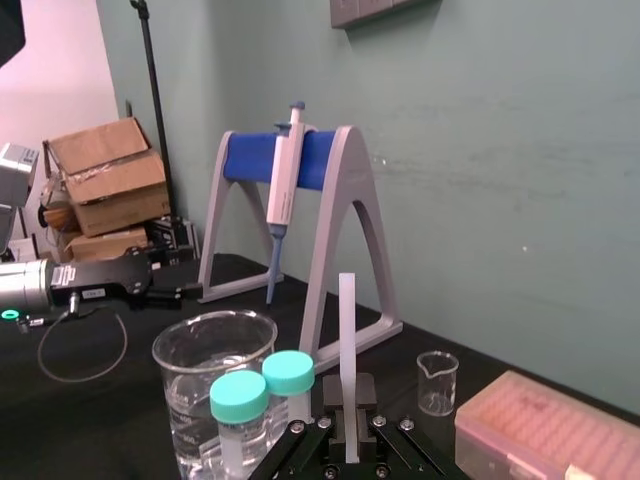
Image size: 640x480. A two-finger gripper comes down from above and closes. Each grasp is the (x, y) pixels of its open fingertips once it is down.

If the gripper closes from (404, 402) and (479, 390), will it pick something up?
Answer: Yes

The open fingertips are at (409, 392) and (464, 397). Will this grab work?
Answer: Yes

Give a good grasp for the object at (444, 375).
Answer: [[405, 384], [468, 392]]

